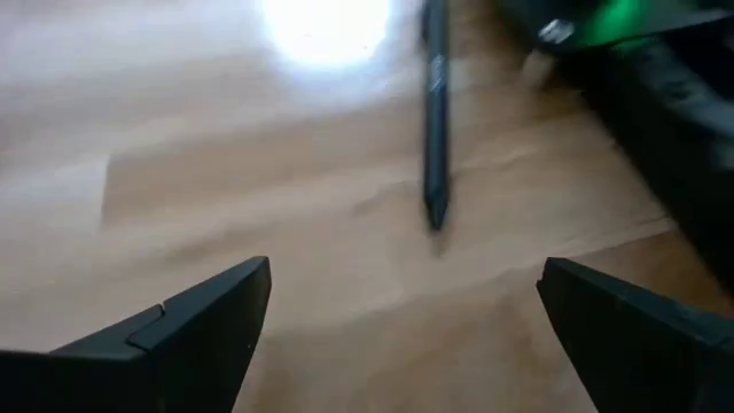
Query: In terms of distance to the camera, which is greater: the spot at pixel <333, 133> or the spot at pixel <185, 40>? Use a full sentence.
Result: Of the spot at pixel <333, 133> and the spot at pixel <185, 40>, the more remote from the camera is the spot at pixel <185, 40>.
Query: Going by depth from the camera, is the spot at pixel <454, 264> the nearer one relative to the spot at pixel <596, 117>? Return a boolean.
Result: true
Query: Checking: how far is the spot at pixel <651, 173> from my camera right now? Round it. Use a full sentence.
Result: The range from the camera to the spot at pixel <651, 173> is 0.14 metres.
Query: depth from camera for the spot at pixel <46, 339>
Round it. Use a full sentence.
Result: The spot at pixel <46, 339> has a depth from the camera of 0.12 metres.
Query: Let me know whether the spot at pixel <496, 171> is farther from the camera than 0.4 metres. Return a boolean.
Result: false
Query: Any idea how far the spot at pixel <46, 339> is from the spot at pixel <185, 40>? Round it. Use a full sentence.
Result: The distance of the spot at pixel <46, 339> from the spot at pixel <185, 40> is about 0.15 metres.
Query: Estimate, in the real 3D scene, the distance from the spot at pixel <454, 264> to the spot at pixel <651, 173>. Round it. Use a full sentence.
Result: Measured in 3D, the distance from the spot at pixel <454, 264> to the spot at pixel <651, 173> is 0.09 metres.
